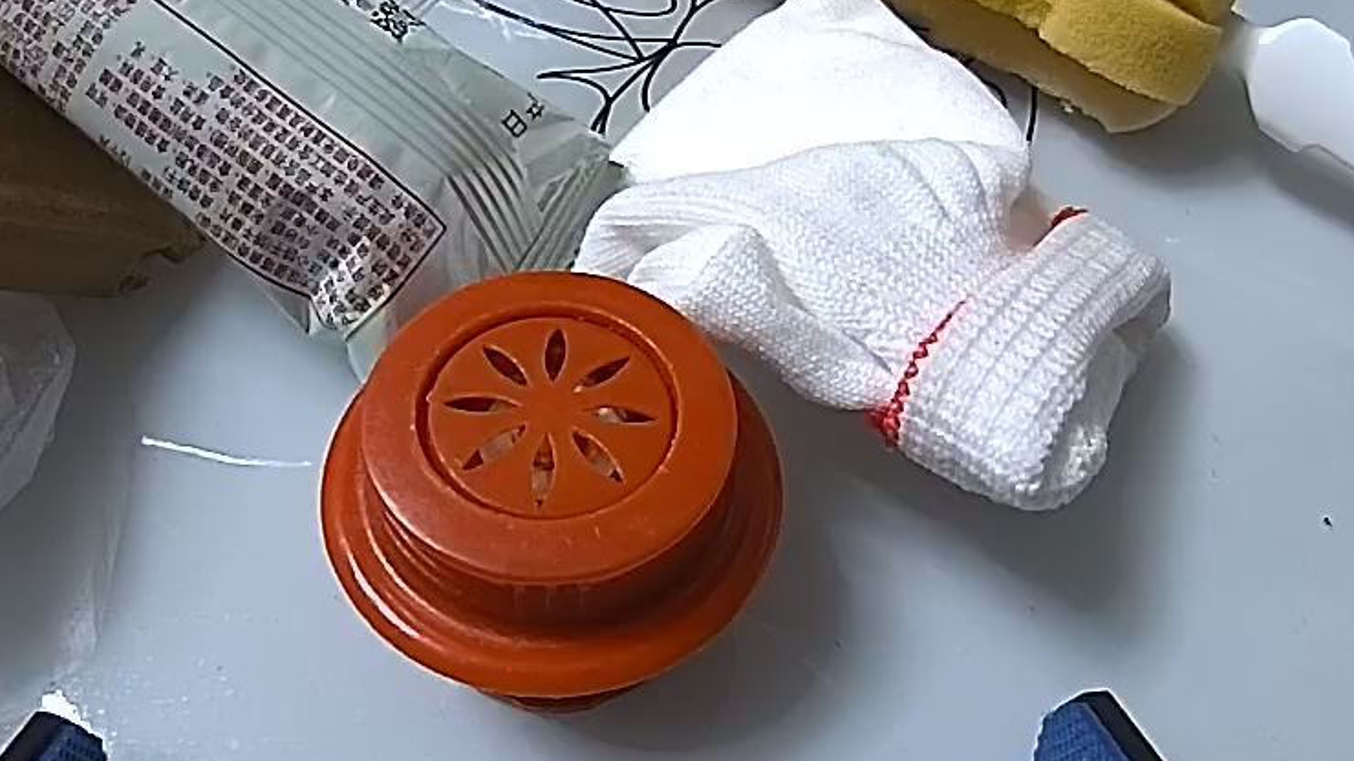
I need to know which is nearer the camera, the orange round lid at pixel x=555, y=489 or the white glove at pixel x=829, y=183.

I'd say the orange round lid.

